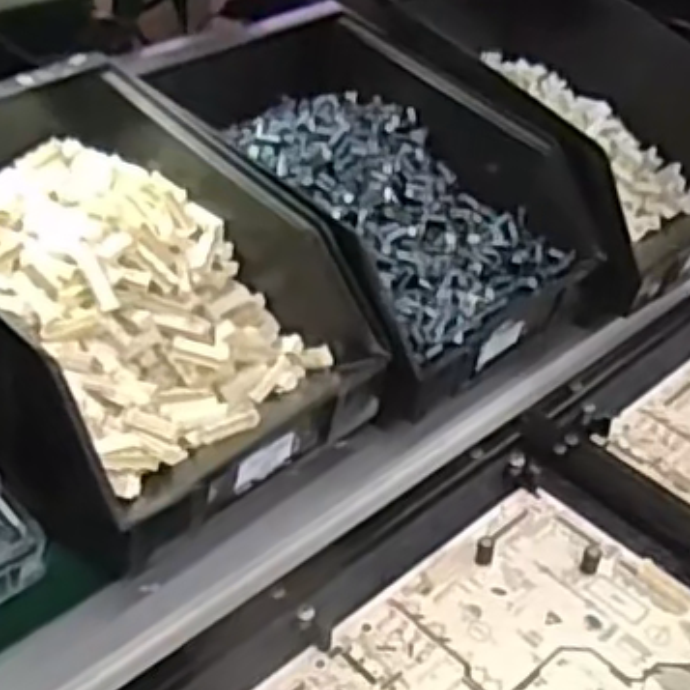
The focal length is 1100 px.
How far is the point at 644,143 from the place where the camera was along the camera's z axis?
2.300 ft

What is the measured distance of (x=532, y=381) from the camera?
60.9 centimetres

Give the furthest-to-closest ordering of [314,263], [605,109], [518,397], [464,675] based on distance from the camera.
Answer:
1. [605,109]
2. [518,397]
3. [314,263]
4. [464,675]

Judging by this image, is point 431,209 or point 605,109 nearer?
point 431,209

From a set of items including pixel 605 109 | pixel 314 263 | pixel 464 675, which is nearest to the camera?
pixel 464 675

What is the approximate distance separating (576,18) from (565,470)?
32.4 cm

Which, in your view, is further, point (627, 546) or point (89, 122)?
point (89, 122)

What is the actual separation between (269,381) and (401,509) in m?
0.089

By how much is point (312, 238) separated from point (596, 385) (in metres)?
0.195

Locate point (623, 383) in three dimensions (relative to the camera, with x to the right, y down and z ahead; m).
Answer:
(0.155, 0.022, 0.609)

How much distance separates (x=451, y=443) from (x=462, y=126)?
19.9cm

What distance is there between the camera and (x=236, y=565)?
50.1cm

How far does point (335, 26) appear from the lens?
0.665 metres

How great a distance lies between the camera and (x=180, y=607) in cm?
48.5

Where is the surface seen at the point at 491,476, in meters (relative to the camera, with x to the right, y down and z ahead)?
(0.074, 0.066, 0.552)

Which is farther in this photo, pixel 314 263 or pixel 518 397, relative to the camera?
pixel 518 397

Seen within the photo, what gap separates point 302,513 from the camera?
1.718 feet

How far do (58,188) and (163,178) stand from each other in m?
0.051

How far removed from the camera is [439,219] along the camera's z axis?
607mm

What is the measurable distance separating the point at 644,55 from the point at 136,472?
0.433 m

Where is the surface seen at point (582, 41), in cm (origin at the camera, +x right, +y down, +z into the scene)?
(15.8, -20.2, 71.5)

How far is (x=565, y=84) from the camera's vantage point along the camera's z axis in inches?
28.67

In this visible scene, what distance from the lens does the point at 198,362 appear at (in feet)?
1.733
